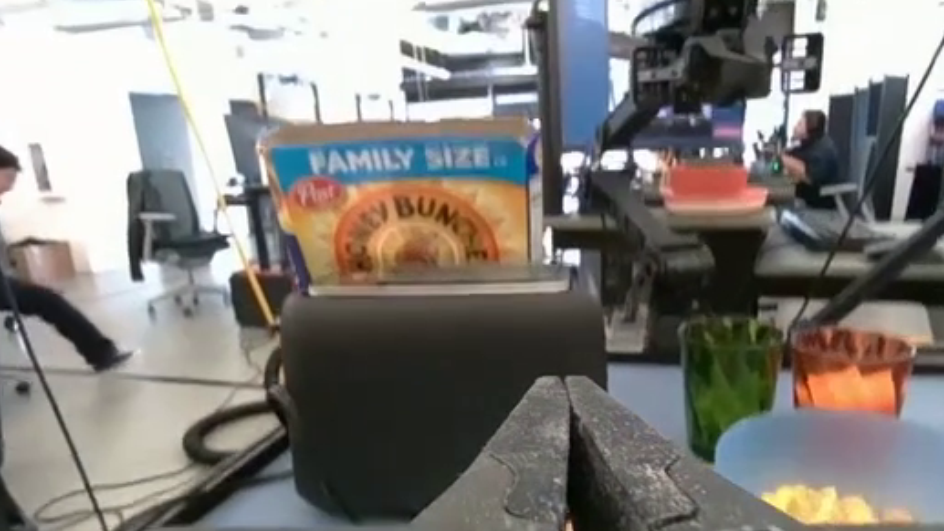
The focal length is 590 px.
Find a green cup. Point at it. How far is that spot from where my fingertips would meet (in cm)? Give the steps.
Where the fingertips would meet: at (572, 409), depth ≈ 11.0 cm
Green cup: at (718, 402), depth ≈ 48.8 cm
Forward = object depth - fingertip depth = 48.8 - 11.0 = 37.8 cm
Right of the fingertips ≈ 15.6 cm
Down from the fingertips ≈ 6.0 cm
Total distance = √(forward² + right² + down²) = √(37.8² + 15.6² + 6.0²) = 41.3 cm
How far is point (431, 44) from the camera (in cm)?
466.2
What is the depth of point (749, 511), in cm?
6.1
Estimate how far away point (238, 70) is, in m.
4.507
